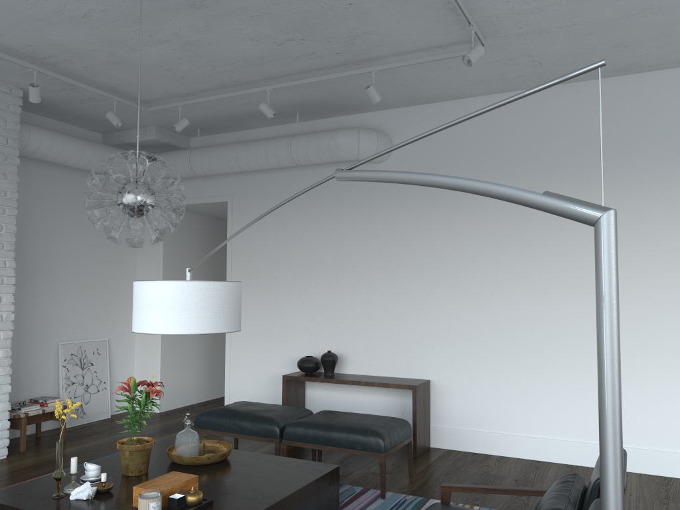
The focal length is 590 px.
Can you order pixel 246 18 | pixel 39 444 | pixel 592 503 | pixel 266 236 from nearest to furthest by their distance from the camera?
pixel 592 503 → pixel 246 18 → pixel 39 444 → pixel 266 236

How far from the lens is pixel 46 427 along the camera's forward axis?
6021 mm

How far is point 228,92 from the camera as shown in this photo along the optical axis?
5338 millimetres

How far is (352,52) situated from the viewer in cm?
443

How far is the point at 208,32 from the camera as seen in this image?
4.10m

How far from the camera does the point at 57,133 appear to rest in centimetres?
573

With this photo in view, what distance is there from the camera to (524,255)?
516cm

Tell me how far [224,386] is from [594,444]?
191 inches

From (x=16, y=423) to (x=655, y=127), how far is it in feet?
19.8

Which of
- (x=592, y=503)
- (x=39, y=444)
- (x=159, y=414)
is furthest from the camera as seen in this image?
(x=159, y=414)

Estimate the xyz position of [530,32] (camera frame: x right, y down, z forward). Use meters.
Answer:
(1.32, -1.54, 4.08)

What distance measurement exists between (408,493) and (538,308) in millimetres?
1964

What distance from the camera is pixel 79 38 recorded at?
4209 mm

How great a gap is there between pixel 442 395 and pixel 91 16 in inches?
163

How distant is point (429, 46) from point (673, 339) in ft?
9.67

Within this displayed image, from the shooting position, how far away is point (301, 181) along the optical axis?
6216mm

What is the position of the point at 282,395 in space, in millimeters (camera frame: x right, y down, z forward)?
(-554, 1355, 5681)

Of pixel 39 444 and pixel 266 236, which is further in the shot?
pixel 266 236

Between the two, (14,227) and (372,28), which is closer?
(372,28)

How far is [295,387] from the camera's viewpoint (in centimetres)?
584

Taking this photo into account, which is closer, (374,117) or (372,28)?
(372,28)

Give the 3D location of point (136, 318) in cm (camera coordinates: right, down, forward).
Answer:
(-78, 24, 227)

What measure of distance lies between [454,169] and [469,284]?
1077mm
